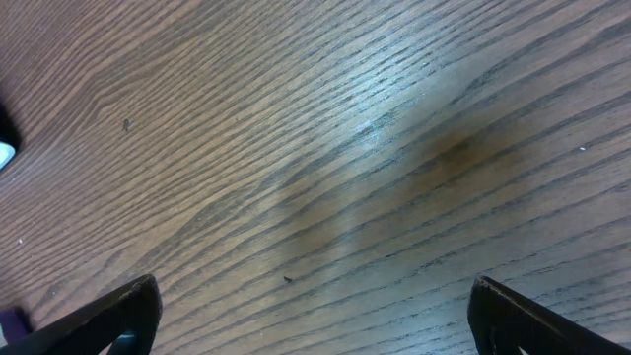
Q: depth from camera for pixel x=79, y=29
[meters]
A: 0.190 m
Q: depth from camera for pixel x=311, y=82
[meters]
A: 0.151 m
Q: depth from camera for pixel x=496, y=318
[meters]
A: 0.080 m
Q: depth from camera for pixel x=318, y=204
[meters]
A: 0.159 m
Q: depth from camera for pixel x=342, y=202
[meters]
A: 0.155 m
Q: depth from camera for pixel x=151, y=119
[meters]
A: 0.183 m
